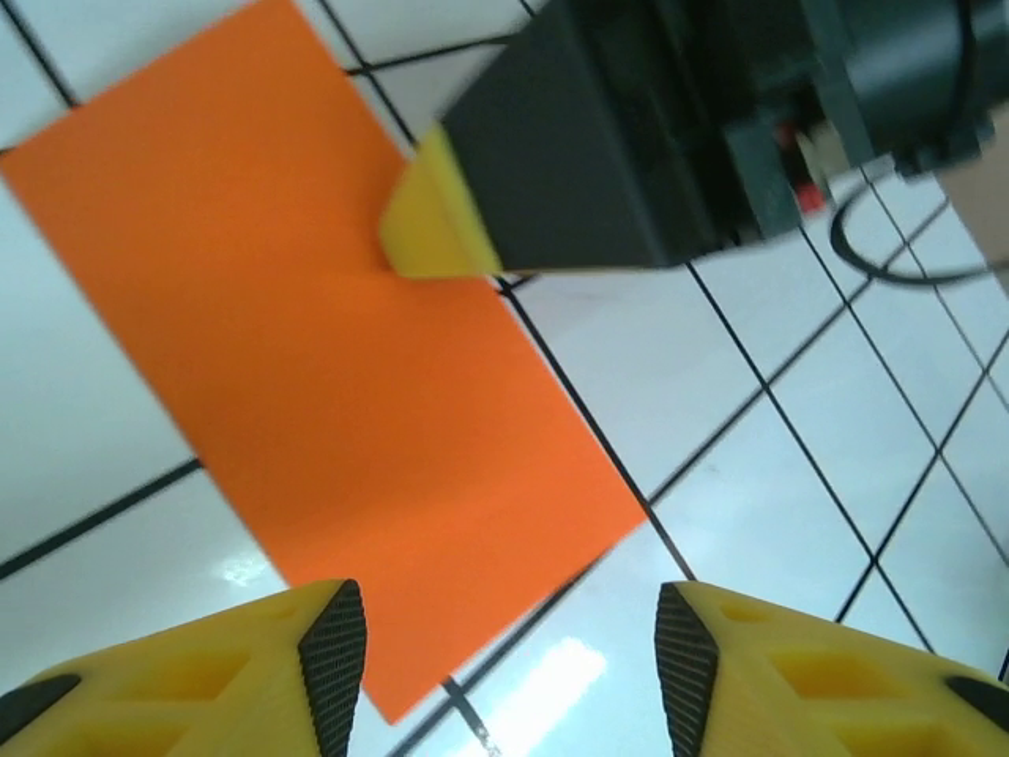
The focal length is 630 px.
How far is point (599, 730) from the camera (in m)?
0.207
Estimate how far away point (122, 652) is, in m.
0.069
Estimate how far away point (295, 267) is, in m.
0.202
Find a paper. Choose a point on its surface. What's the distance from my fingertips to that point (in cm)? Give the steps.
Where the fingertips would meet: at (510, 609), depth ~ 9.4 cm
Paper: at (331, 395), depth ~ 19.6 cm
Forward = object depth - fingertip depth = 19.6 - 9.4 = 10.2 cm
Right of the fingertips ~ -5.5 cm
Down from the fingertips ~ -3.0 cm
Distance = sqrt(forward**2 + right**2 + down**2) = sqrt(10.2**2 + (-5.5)**2 + (-3.0)**2) = 12.0 cm
